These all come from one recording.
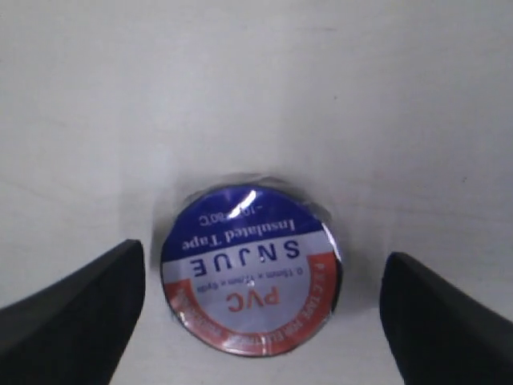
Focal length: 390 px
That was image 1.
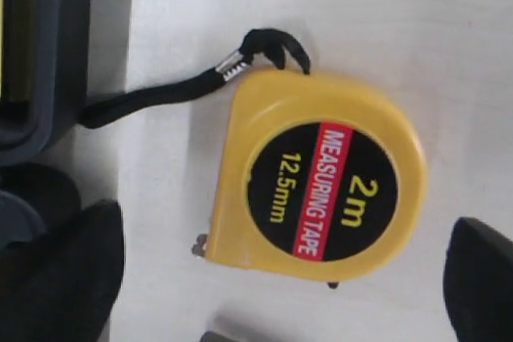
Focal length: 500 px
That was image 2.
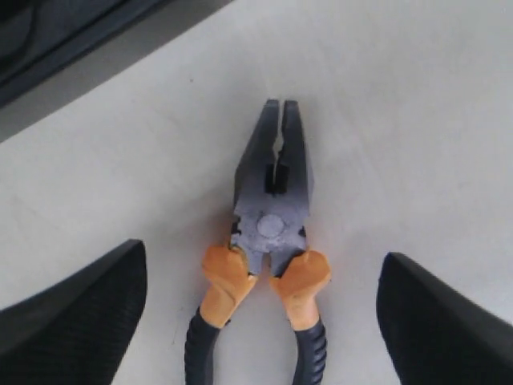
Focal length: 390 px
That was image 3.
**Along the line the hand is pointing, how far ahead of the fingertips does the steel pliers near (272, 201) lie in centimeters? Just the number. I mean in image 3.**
1.7

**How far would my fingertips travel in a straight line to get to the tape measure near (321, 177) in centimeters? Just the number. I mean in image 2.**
2.6

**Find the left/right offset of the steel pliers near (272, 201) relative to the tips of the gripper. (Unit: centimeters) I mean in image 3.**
right by 0.4

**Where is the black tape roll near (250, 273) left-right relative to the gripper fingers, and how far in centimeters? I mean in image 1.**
left by 0.3

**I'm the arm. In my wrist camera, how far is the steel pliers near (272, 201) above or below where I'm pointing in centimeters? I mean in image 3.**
up by 2.1

